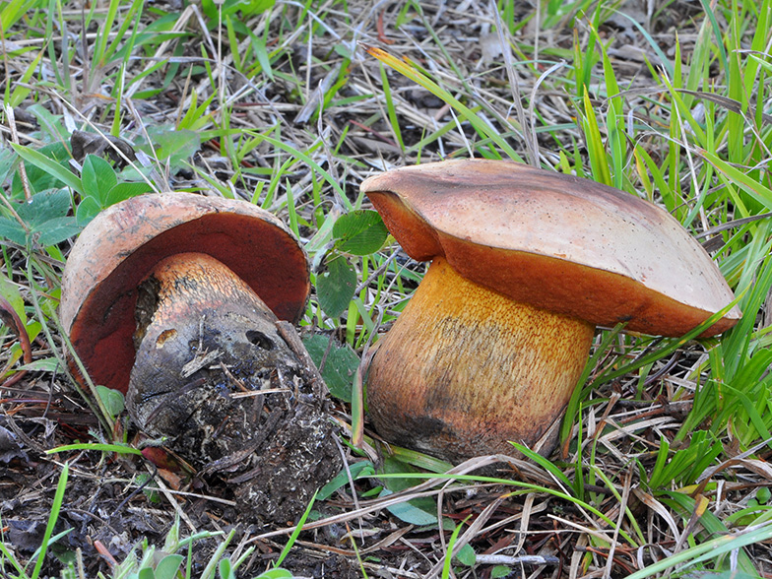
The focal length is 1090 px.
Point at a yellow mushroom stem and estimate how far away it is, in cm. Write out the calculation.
Pixel: (474, 369)
Opposite edges: (367, 381), (586, 357)
Size in pixels = √((586 − 367)² + (381 − 357)²) = 220 px
Real size ≈ 7.2 cm
Depth = focal length × real size ÷ size in pixels = 1090 × 7.2 ÷ 220 = 35.7 cm
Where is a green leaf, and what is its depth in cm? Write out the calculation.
Pixel: (48, 167)
Opposite edges: (11, 144), (83, 191)
Size in pixels = √((83 − 11)² + (191 − 144)²) = 86 px
Real size ≈ 3.1 cm
Depth = focal length × real size ÷ size in pixels = 1090 × 3.1 ÷ 86 = 39.3 cm
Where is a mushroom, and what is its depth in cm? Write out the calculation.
Pixel: (521, 298)
Opposite edges: (367, 378), (672, 219)
Size in pixels = √((672 − 367)² + (378 − 219)²) = 344 px
Real size ≈ 10.9 cm
Depth = focal length × real size ÷ size in pixels = 1090 × 10.9 ÷ 344 = 34.5 cm
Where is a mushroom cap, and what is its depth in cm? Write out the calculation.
Pixel: (556, 242)
Opposite edges: (364, 183), (737, 307)
Size in pixels = √((737 − 364)² + (307 − 183)²) = 393 px
Real size ≈ 11.7 cm
Depth = focal length × real size ÷ size in pixels = 1090 × 11.7 ÷ 393 = 32.5 cm
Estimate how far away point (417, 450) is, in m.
0.369
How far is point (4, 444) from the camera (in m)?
0.345
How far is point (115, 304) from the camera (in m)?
0.360
